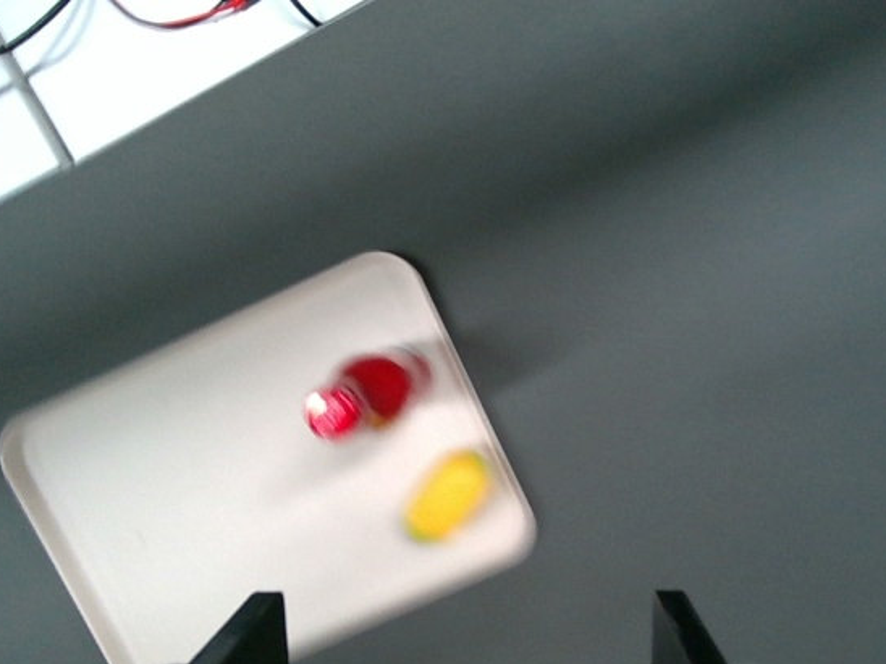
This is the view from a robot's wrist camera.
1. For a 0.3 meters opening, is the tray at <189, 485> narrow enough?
no
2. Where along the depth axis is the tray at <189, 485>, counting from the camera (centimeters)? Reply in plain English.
The range from the camera to the tray at <189, 485> is 52.1 centimeters.
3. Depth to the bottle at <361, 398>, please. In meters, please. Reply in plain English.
The bottle at <361, 398> is at a depth of 0.448 meters.
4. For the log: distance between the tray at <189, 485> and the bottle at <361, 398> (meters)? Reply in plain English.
A string stretched from the tray at <189, 485> to the bottle at <361, 398> would measure 0.192 meters.
